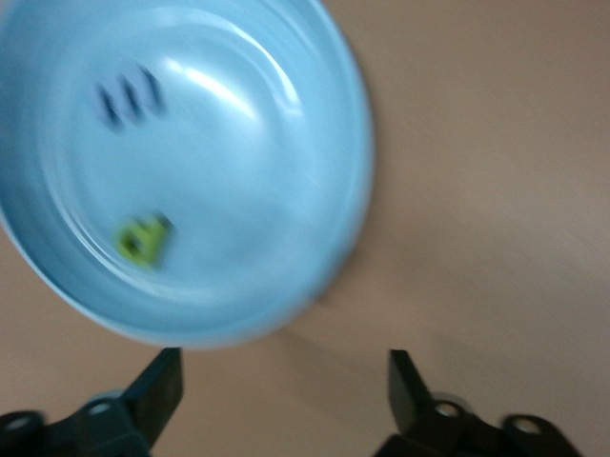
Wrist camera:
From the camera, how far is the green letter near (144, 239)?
Maybe 19.8 centimeters.

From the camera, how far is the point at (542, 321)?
Maybe 19.0 centimeters.

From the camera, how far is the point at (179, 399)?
Maybe 15.1 centimeters.

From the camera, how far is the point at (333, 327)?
Maybe 20.6 centimeters.

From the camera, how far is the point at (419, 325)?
Maybe 19.9 centimeters.

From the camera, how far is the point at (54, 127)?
Maybe 19.5 centimeters.

